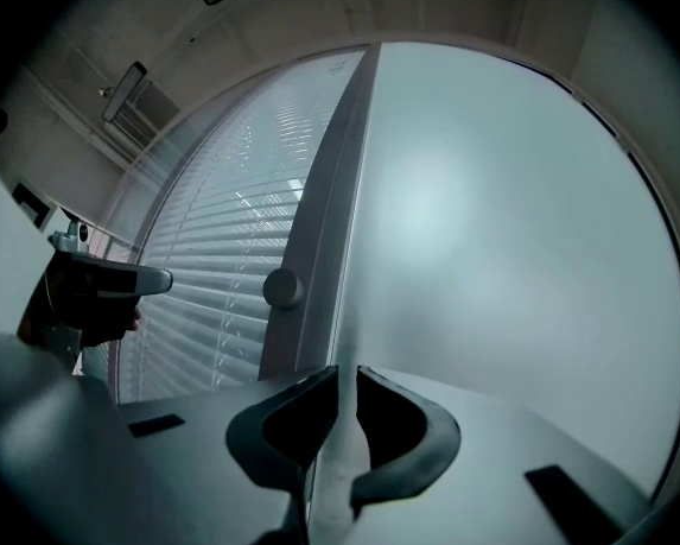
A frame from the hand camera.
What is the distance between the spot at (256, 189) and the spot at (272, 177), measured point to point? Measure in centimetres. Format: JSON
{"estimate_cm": 3.0}

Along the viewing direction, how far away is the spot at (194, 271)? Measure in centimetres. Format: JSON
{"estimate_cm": 22.7}

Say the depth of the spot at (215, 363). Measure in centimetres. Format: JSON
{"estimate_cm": 17.4}

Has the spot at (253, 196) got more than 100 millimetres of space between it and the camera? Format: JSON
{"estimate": true}

